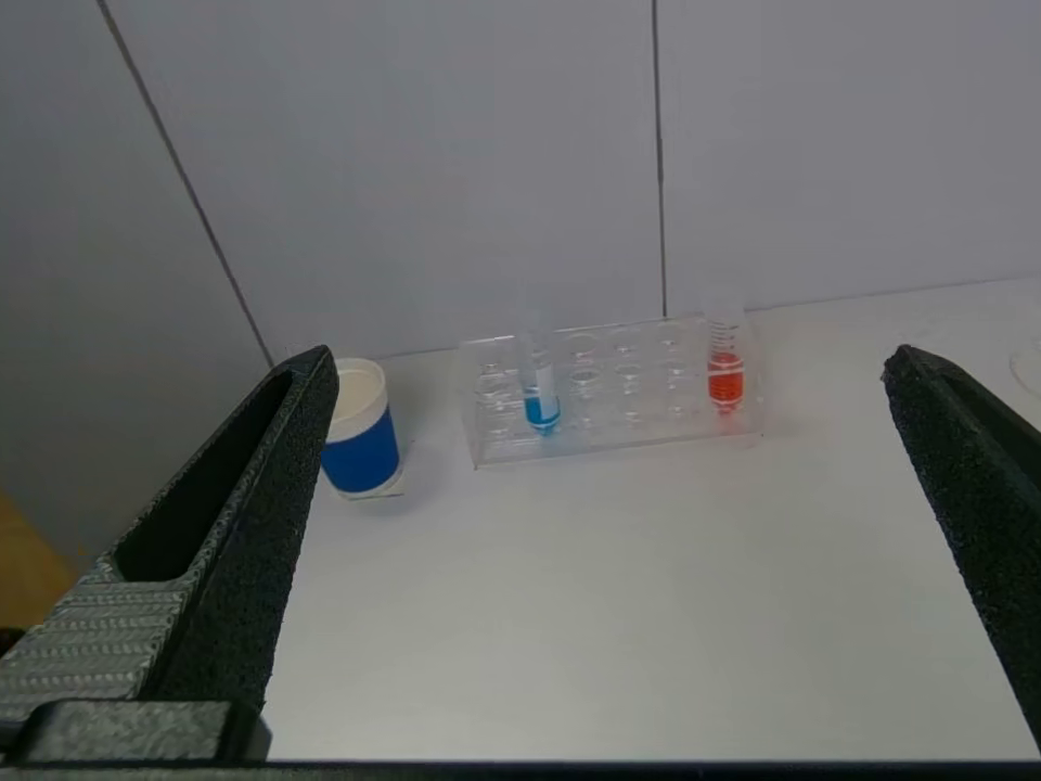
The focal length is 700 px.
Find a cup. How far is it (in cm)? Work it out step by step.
Location: (359, 448)
Edges: (344, 359), (366, 497)
Apparent span = √((366 - 344)² + (497 - 359)²) = 140 px
True span ≈ 11.3 cm
Distance from the camera = focal length · true span / apparent span = 700 · 11.3 / 140 = 56.5 cm
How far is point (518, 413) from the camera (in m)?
0.603
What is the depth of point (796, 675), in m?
0.408
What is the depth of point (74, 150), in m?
0.589
